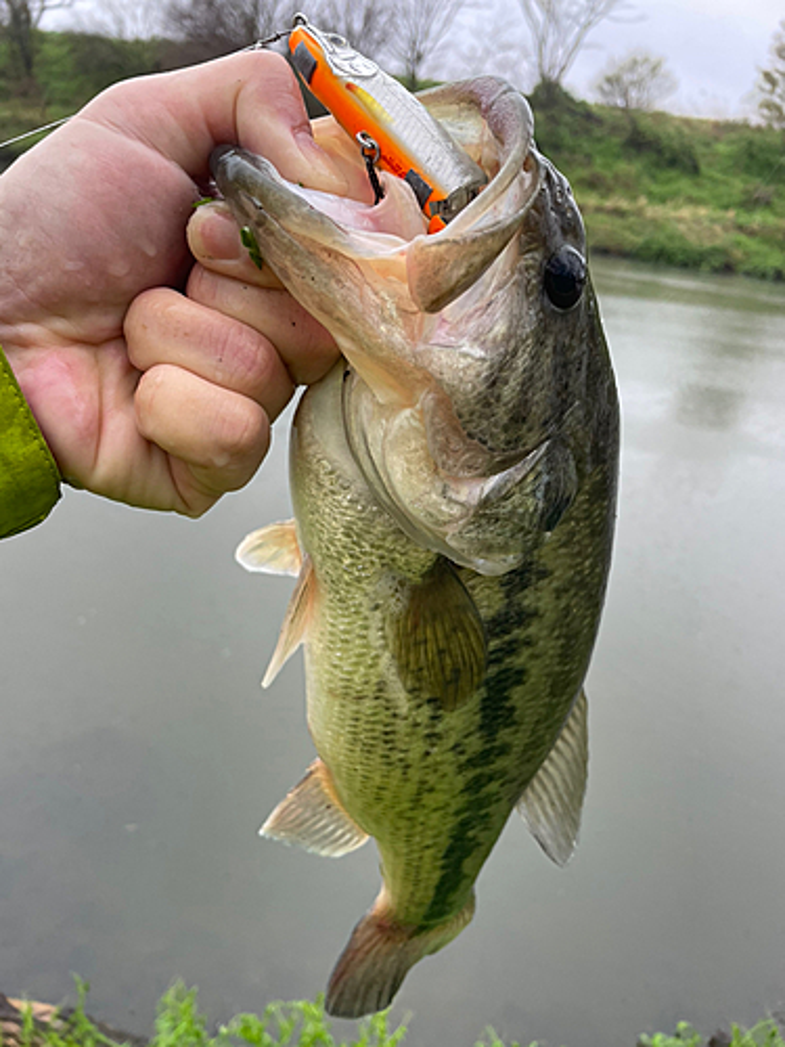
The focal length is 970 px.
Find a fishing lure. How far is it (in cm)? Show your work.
Position in the image: (386, 122)
Edges: (294, 21), (465, 206)
Apparent size = √((465 - 294)² + (206 - 21)²) = 252 px
Real size ≈ 7.0 cm
Distance = focal length × real size / apparent size = 970 × 7.0 / 252 = 26.9 cm
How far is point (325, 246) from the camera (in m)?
0.261
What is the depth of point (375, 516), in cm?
33.5
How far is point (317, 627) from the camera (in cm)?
37.5
